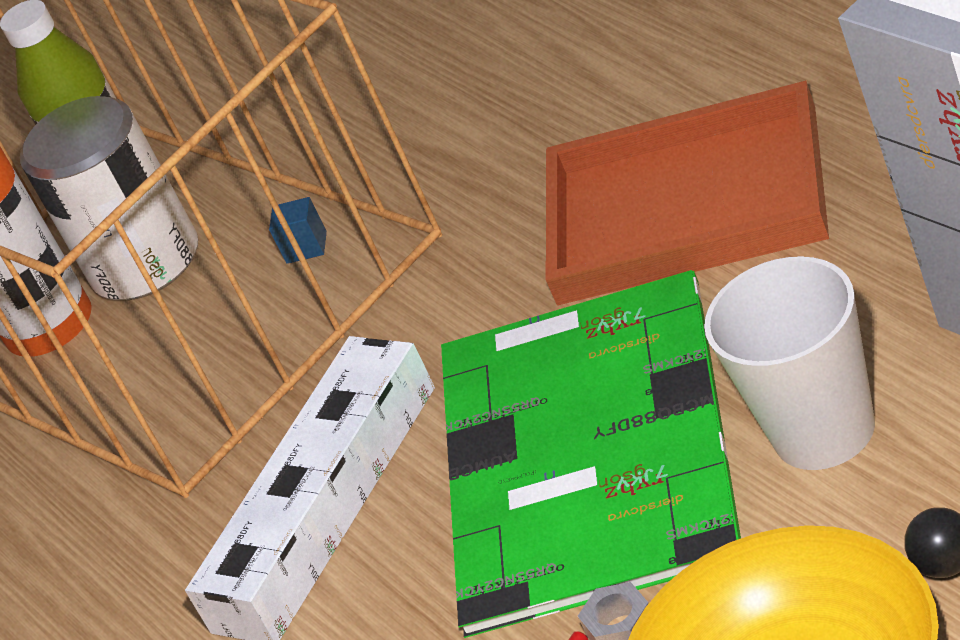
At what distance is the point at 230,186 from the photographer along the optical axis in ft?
6.091

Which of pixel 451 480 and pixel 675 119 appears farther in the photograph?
pixel 675 119

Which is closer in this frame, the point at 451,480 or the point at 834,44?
the point at 451,480

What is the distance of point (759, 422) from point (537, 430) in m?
0.141

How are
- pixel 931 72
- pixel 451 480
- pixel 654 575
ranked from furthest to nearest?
pixel 451 480, pixel 654 575, pixel 931 72

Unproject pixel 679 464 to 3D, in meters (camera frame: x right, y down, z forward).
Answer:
(0.104, 0.075, 1.523)

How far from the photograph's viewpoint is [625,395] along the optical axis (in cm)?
157.6

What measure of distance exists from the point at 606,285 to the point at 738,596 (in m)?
0.275

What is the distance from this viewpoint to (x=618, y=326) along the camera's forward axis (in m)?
1.618

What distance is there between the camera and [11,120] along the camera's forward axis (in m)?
2.000

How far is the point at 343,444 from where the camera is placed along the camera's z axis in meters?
1.581

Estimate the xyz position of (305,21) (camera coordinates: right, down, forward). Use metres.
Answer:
(-0.118, -0.201, 1.965)

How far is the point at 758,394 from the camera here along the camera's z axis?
4.793 feet

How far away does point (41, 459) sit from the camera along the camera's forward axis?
1.721 meters

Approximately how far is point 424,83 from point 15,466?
0.366 metres

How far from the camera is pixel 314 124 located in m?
1.647

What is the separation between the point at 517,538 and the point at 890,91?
0.306 metres
